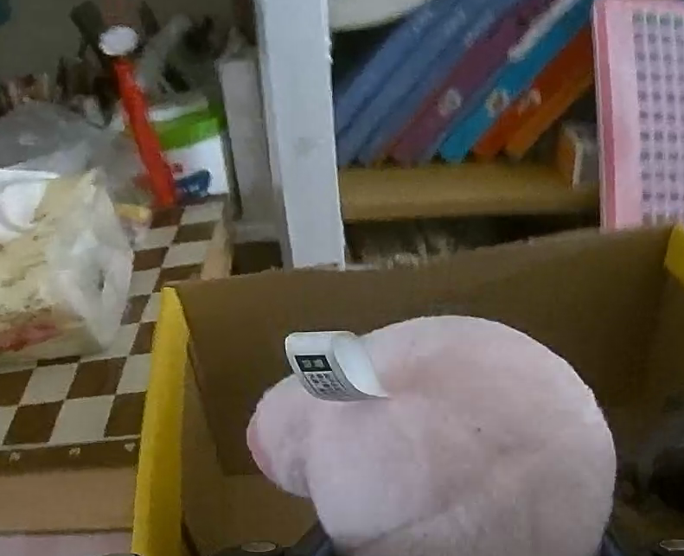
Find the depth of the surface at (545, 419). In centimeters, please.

That's 10.6 centimeters.

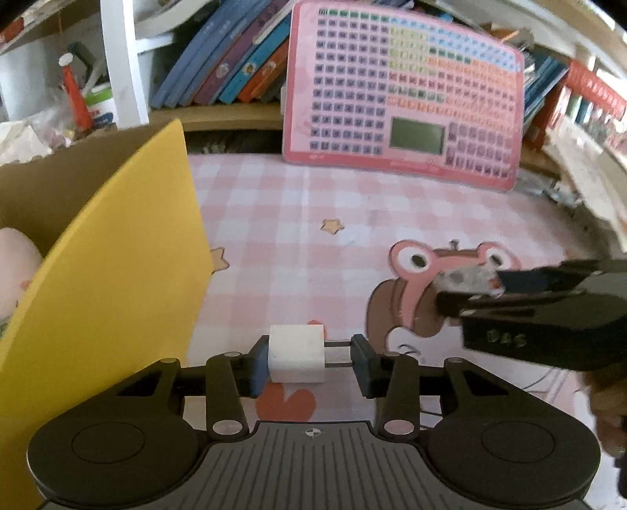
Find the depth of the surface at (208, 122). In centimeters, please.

That's 33.7 centimeters.

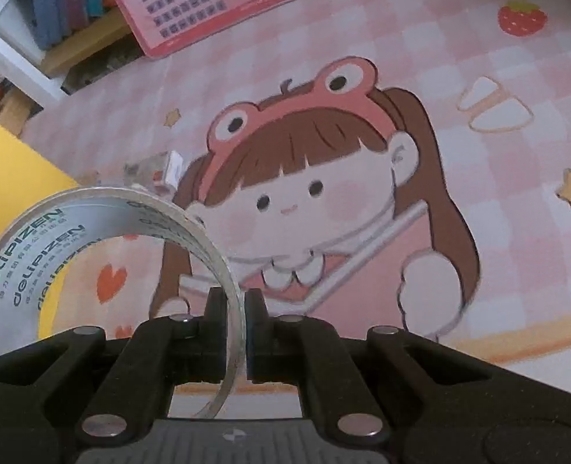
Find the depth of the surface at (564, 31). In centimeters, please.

That's 22.7 centimeters.

